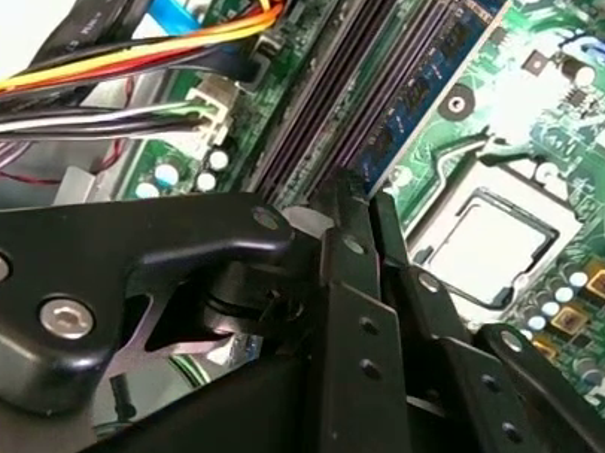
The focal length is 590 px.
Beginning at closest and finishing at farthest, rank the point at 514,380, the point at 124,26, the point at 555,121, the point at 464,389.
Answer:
the point at 464,389
the point at 514,380
the point at 124,26
the point at 555,121

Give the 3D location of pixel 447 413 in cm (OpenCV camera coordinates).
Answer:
(2.3, 2.9, 9.2)

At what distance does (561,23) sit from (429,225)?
0.074 m

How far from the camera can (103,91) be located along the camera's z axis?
0.660 feet

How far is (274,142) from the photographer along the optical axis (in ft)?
0.576

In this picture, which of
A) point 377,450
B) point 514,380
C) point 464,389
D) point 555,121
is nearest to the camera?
point 377,450

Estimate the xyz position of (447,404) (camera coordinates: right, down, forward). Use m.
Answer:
(0.023, 0.028, 0.092)

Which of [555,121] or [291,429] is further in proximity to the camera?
[555,121]

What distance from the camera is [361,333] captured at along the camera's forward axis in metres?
0.093

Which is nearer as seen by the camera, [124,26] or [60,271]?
[60,271]

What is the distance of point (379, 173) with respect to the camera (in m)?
0.170

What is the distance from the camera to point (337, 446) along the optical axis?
0.068m

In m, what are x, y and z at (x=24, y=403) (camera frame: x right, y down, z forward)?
(-0.034, 0.021, 0.071)

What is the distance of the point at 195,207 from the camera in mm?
111

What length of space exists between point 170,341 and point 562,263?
156 millimetres

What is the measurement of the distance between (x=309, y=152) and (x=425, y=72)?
0.044 m

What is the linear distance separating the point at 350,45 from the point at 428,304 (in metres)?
0.088

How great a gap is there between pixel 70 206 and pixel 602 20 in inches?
6.27

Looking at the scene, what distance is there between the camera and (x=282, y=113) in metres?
0.180

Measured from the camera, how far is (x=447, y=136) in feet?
0.632

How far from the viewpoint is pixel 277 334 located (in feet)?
0.373

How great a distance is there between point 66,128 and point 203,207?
0.054 metres
